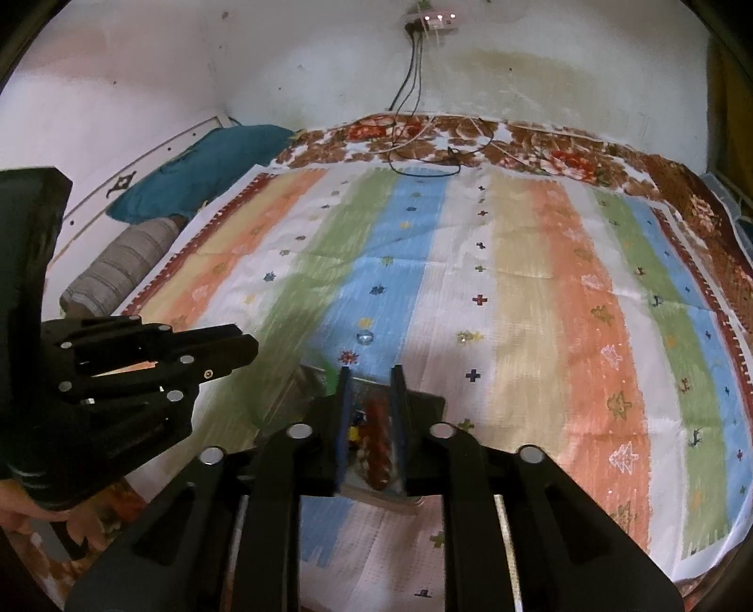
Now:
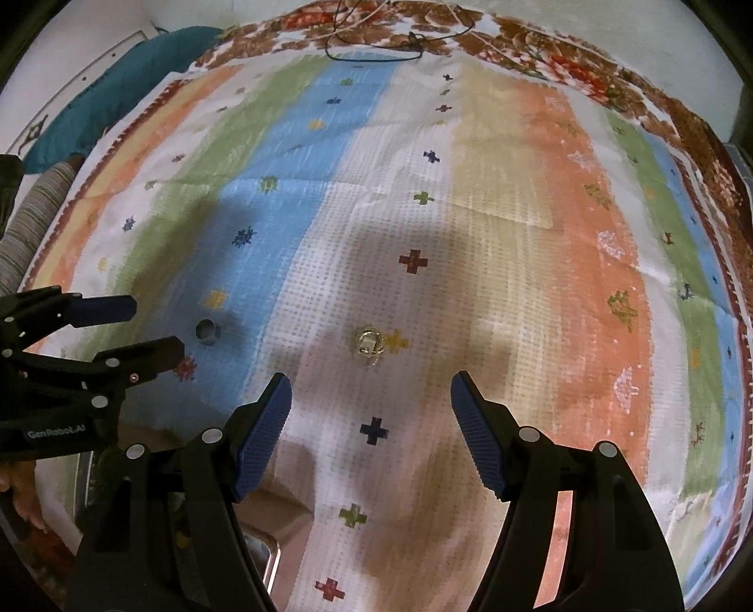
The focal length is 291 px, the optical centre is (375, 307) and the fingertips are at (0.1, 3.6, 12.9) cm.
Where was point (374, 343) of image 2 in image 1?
[466, 337]
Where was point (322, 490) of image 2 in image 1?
[450, 407]
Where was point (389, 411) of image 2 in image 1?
[480, 366]
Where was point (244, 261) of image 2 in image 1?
[383, 302]
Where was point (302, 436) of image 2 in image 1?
[434, 382]
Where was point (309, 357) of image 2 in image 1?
[434, 345]
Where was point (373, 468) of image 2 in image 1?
[476, 394]
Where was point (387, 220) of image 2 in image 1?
[463, 280]
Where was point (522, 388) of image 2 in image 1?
[546, 355]
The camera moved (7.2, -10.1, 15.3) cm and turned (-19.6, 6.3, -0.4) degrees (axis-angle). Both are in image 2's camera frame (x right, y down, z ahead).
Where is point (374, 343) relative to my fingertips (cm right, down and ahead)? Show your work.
Same point in image 1: (466, 337)
Lens distortion: small
Corrected for the turn = (466, 337) rotated by (19.6, -6.3, 0.4) degrees = (433, 237)
Parallax in y = 237 − 343 = -106 px
Pixels from centre = 237 − 307 = -70 px
Depth = (focal length × move down − pixels from centre × move ahead) ÷ parallax = (291 × (-10.1) − (-70) × 15.3) ÷ (-106) = (-2939.1 − (-1071)) ÷ (-106) = -1868.1 ÷ (-106) = 17.6 cm
Right of the camera = (x − centre x) × depth ÷ focal length = (374 − 375) × 17.6 ÷ 291 = -0.1 cm
Down from the camera = (y − centre y) × depth ÷ focal length = (343 − 307) × 17.6 ÷ 291 = 2.2 cm
From the fingertips = (right, down, depth) − fingertips = (-0.1, 2.2, 17.6) − (0.1, 3.6, 12.9) = (-0.2, -1.4, 4.7) cm
Between the fingers? no
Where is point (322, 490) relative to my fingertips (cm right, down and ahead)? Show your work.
Same point in image 1: (450, 407)
Lens distortion: too large to triangulate
Depth by eye ≈ 14.5 cm
Right of the camera ≈ -3.1 cm
Down from the camera ≈ 10.8 cm
From the fingertips = (right, down, depth) − fingertips = (-3.1, 10.8, 14.5) − (0.1, 3.6, 12.9) = (-3.2, 7.2, 1.6) cm
Between the fingers? no
